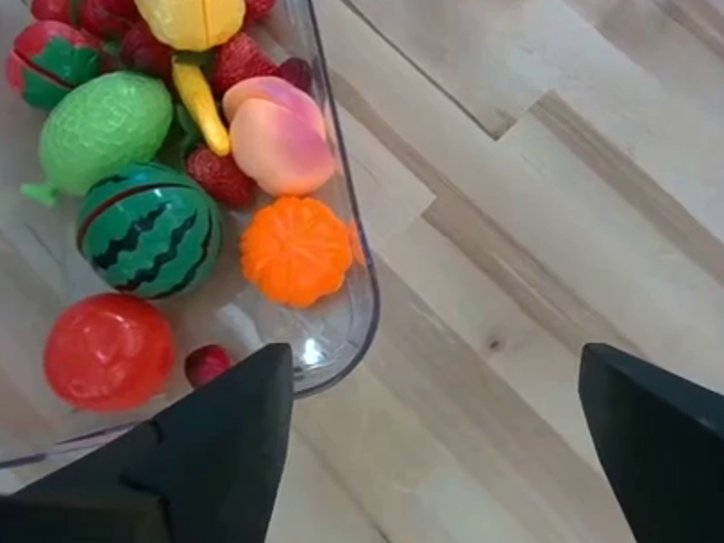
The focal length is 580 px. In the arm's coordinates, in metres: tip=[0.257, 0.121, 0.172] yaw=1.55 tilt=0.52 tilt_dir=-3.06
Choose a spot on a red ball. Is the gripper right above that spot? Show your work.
Red ball: at (108, 352)
Where the gripper would land: (441, 363)
Offset right in the image ≈ -0.143 m
Offset up in the image ≈ 0.004 m
Image right, in the arm's axes = (cos(yaw), sin(yaw)) = (cos(1.55), sin(1.55)) = (0.021, 1.000)
Image up, in the arm's axes = (-sin(yaw), cos(yaw)) = (-1.000, 0.021)
Move = offset right · image right + offset up · image up = -0.143 · (0.021, 1.000) + 0.004 · (-1.000, 0.021) = (-0.007, -0.143) m
Target = tip + move = (0.257, 0.121) + (-0.007, -0.143) = (0.250, -0.022) m
Length of the move = √((-0.007)² + (-0.143)²) = 0.143 m
Lined up (within 0.02 m)? 0.143 ≥ 0.02, so no
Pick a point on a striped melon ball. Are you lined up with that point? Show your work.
Striped melon ball: at (147, 231)
Where the gripper would land: (441, 363)
Offset right in the image ≈ -0.122 m
Offset up in the image ≈ 0.053 m
Image right, in the arm's axes = (cos(yaw), sin(yaw)) = (cos(1.55), sin(1.55)) = (0.021, 1.000)
Image up, in the arm's axes = (-sin(yaw), cos(yaw)) = (-1.000, 0.021)
Move = offset right · image right + offset up · image up = -0.122 · (0.021, 1.000) + 0.053 · (-1.000, 0.021) = (-0.056, -0.121) m
Target = tip + move = (0.257, 0.121) + (-0.056, -0.121) = (0.201, 0.000) m
Length of the move = √((-0.056)² + (-0.121)²) = 0.133 m
Lined up (within 0.02 m)? 0.133 ≥ 0.02, so no
